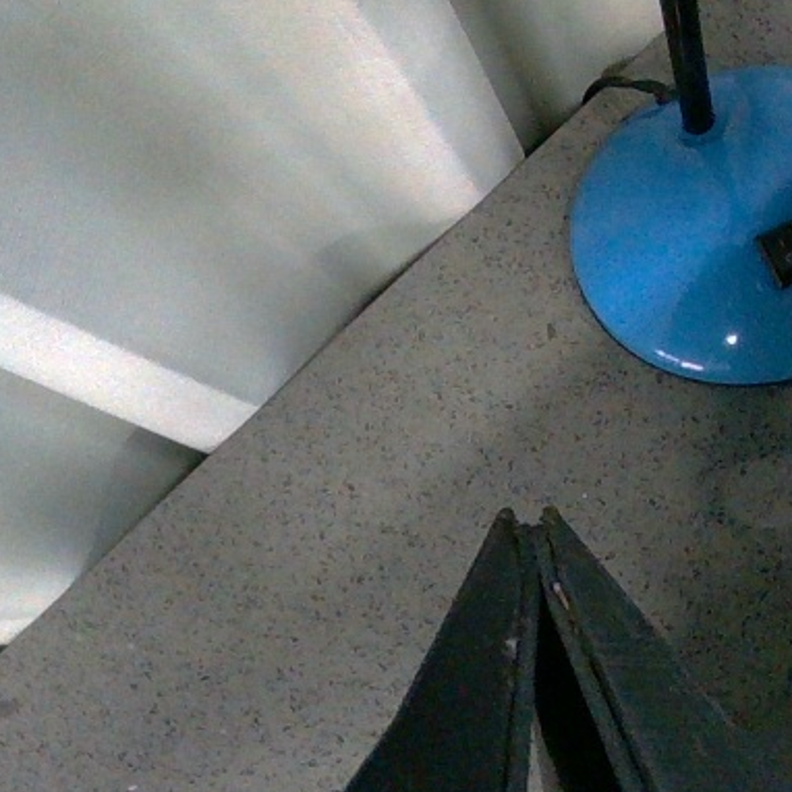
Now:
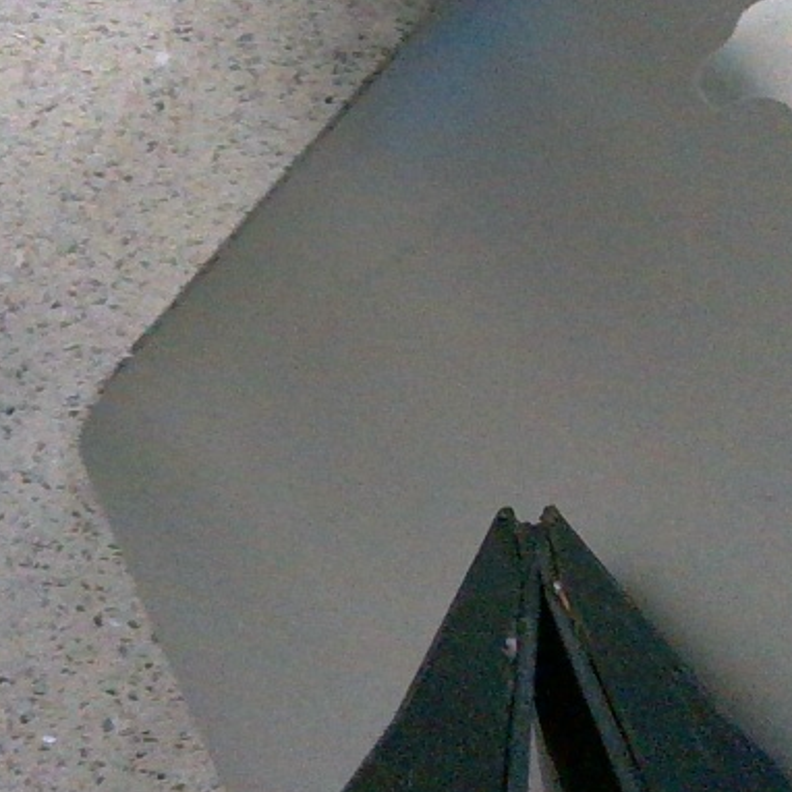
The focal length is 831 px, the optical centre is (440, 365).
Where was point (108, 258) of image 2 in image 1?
hidden
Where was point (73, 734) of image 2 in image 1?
out of view
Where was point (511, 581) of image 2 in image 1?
on the gripper
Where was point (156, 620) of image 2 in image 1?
out of view
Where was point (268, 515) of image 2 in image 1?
out of view
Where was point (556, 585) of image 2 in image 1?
on the gripper
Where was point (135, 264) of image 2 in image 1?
hidden
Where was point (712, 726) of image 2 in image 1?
on the gripper
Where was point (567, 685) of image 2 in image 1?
on the gripper
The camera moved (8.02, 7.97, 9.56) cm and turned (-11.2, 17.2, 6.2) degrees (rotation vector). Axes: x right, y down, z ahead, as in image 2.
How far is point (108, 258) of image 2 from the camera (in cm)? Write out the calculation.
Match in image 1: hidden, so can't triangulate
Estimated depth ≈ 21.9 cm
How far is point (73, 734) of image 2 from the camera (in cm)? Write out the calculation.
Match in image 1: out of view, so can't triangulate
Estimated depth ≈ 19.8 cm
